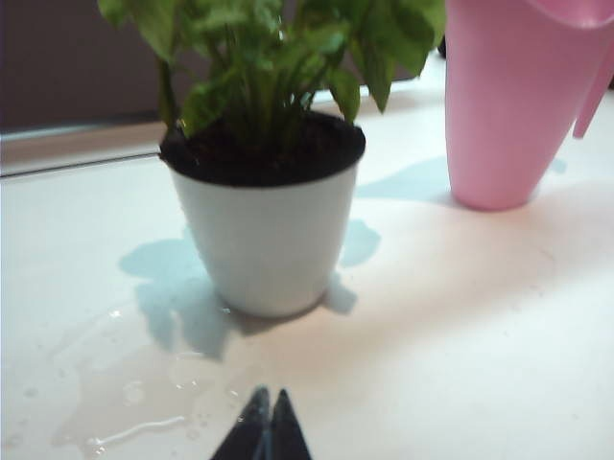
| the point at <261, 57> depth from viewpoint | 200 mm. |
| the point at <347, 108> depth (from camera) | 289 mm. |
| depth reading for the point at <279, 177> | 242 mm. |
